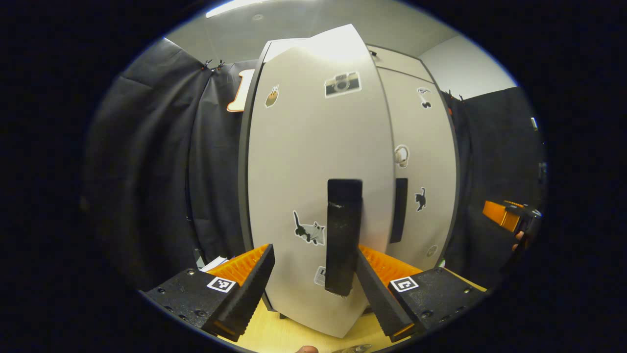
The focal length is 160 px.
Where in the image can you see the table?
(274, 338)

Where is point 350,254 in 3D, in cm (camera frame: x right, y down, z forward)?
(3.4, 7.7, 12.2)

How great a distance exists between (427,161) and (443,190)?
0.094 metres

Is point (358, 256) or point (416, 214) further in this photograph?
point (416, 214)

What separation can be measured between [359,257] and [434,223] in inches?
11.96

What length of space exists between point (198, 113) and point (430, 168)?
0.898 m

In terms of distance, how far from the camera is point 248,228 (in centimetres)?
25.4

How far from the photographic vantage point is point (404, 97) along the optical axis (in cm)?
27.7

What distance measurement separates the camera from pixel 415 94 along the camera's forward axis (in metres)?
0.275

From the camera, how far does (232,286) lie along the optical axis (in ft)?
0.195

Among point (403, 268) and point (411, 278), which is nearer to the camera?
point (411, 278)

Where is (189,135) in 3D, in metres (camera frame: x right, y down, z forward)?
(-0.540, -0.218, 0.508)

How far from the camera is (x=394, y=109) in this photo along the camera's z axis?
0.918 feet

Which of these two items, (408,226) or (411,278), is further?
(408,226)

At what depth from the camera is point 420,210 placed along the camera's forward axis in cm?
27.8

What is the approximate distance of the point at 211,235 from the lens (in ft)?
1.861

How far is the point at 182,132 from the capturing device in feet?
1.526

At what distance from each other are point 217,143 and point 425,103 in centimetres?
76.1
